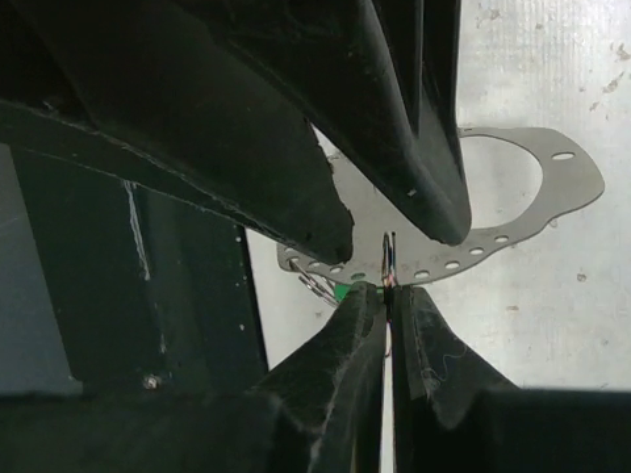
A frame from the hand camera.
<question>quick q: the spot at x=414, y=112 farther from cam than the spot at x=51, y=195? Answer in JSON.</question>
<answer>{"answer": false}</answer>
<question>What's the distance from my viewpoint to the spot at x=627, y=162 (m)? Answer in JSON.</question>
<answer>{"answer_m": 0.284}</answer>
<question>is the spot at x=601, y=212 more distant from the lens than the spot at x=111, y=121
Answer in JSON.</question>
<answer>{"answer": true}</answer>
<question>For my depth test, please say which of the spot at x=413, y=216 and the spot at x=44, y=360 is the farther object. Answer in JSON.</question>
<answer>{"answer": "spot at x=44, y=360"}</answer>
<question>Work out how far the spot at x=44, y=360 is from the spot at x=414, y=112. I need it in m. Answer in JSON.</question>
<answer>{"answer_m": 0.381}</answer>
<question>Estimate the distance that separates the spot at x=51, y=195 and the spot at x=413, y=216. I need it in m. Answer in JSON.</question>
<answer>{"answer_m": 0.310}</answer>
<question>Find the real distance, not the image one, between the spot at x=601, y=212 and the spot at x=111, y=121. I need it in m. Answer in JSON.</question>
<answer>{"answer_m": 0.278}</answer>
